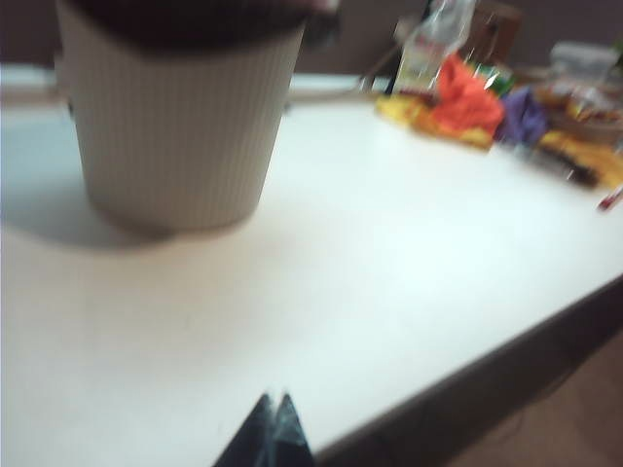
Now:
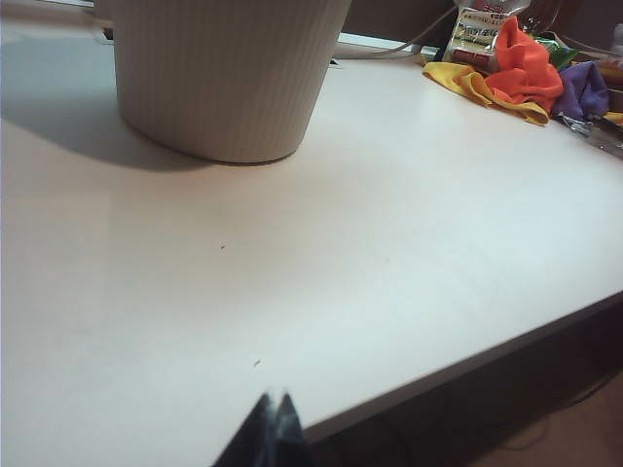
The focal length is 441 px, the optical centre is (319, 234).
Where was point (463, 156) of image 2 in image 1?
[410, 195]
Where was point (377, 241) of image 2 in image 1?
[327, 296]
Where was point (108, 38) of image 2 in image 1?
[72, 115]
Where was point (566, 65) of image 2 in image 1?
[505, 92]
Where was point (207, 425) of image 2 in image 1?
out of view
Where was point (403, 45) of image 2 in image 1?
[356, 81]
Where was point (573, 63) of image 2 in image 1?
[513, 90]
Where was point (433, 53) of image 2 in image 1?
[384, 86]
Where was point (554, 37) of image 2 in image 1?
[495, 63]
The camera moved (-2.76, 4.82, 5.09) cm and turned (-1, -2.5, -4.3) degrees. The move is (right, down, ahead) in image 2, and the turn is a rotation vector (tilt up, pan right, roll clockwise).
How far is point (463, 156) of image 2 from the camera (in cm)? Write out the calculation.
Match in image 1: (410, 195)
Lens distortion: small
With the camera's turn undone = (410, 195) rotated by (1, 2.5, 4.3) degrees = (433, 195)
Parallax in y = 195 - 156 = 39 px
Pixels from centre = 195 - 234 = -39 px
Depth = (focal length * move down - pixels from centre * move ahead) / parallax = (441 * 4.82 - (-39) * 5.09) / 39 = (2125.62 - (-198.51)) / 39 = 2324.13 / 39 = 59.6 cm
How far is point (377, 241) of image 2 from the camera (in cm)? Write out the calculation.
Match in image 1: (327, 296)
Lens distortion: small
With the camera's turn undone = (327, 296) rotated by (1, 2.5, 4.3) degrees = (342, 289)
Parallax in y = 289 - 241 = 48 px
Pixels from centre = 289 - 234 = 55 px
Depth = (focal length * move down - pixels from centre * move ahead) / parallax = (441 * 4.82 - 55 * 5.09) / 48 = (2125.62 - 279.95) / 48 = 1845.67 / 48 = 38.5 cm
